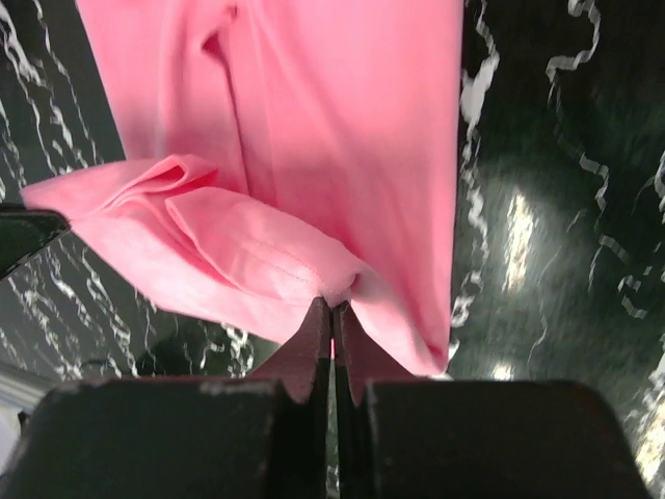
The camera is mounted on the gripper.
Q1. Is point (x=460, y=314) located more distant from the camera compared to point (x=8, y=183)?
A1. no

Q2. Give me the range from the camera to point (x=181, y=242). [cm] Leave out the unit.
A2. 20.8

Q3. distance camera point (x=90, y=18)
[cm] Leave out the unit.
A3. 23.8

